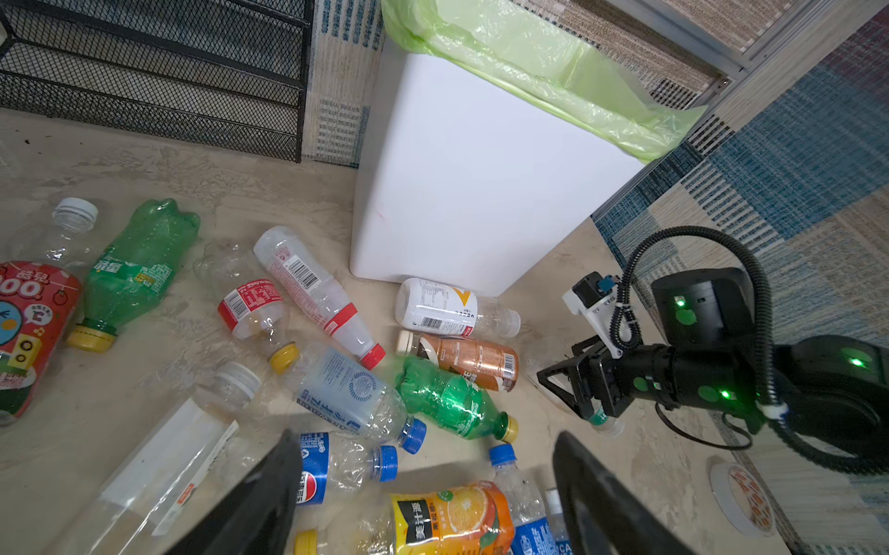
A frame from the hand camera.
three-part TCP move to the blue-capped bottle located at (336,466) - Left 8.5 cm; down 18.9 cm; forward 11.4 cm
